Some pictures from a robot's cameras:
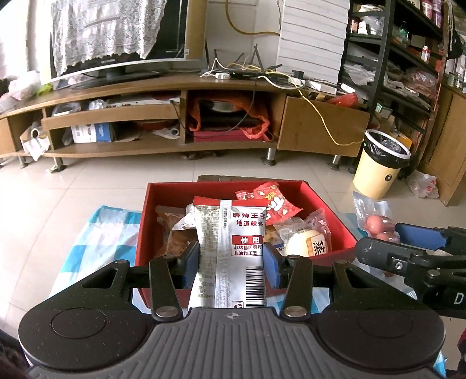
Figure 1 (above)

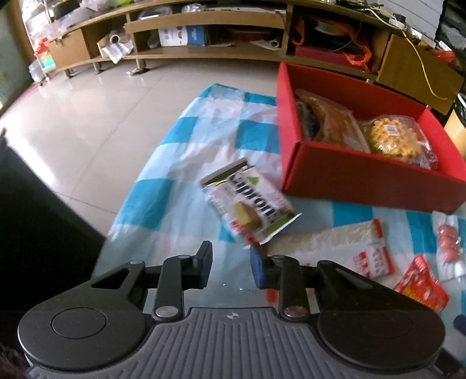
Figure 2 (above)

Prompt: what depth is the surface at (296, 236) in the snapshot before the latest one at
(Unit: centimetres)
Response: 25.9 centimetres

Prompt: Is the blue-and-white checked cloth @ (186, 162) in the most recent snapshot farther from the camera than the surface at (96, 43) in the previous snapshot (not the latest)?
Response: no

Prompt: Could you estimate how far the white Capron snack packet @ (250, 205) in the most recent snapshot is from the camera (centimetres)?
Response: 18.4 centimetres

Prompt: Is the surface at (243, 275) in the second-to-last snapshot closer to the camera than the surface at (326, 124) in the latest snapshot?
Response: yes

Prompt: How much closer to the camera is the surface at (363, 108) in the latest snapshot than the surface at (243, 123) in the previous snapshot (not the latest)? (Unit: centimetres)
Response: 59.6 centimetres

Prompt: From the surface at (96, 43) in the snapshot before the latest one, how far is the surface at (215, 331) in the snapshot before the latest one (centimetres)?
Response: 113.6 centimetres

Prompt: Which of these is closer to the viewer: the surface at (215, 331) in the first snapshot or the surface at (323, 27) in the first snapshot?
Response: the surface at (215, 331) in the first snapshot

